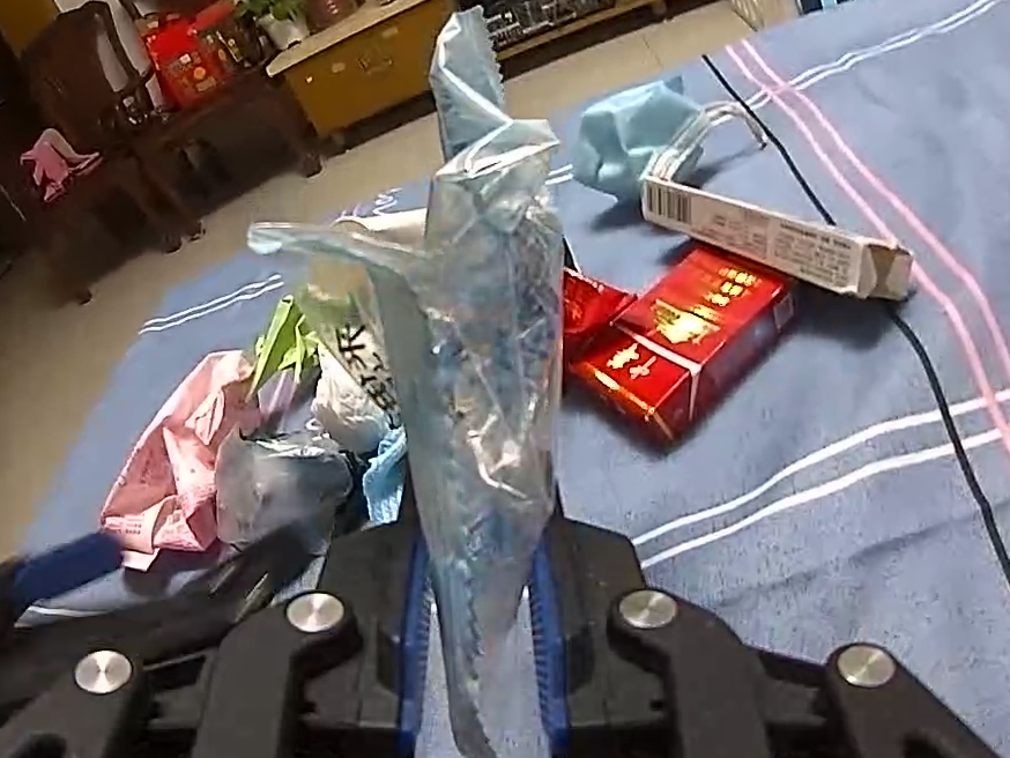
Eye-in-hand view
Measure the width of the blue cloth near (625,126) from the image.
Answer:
0.045 metres
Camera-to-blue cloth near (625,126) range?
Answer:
0.378 metres
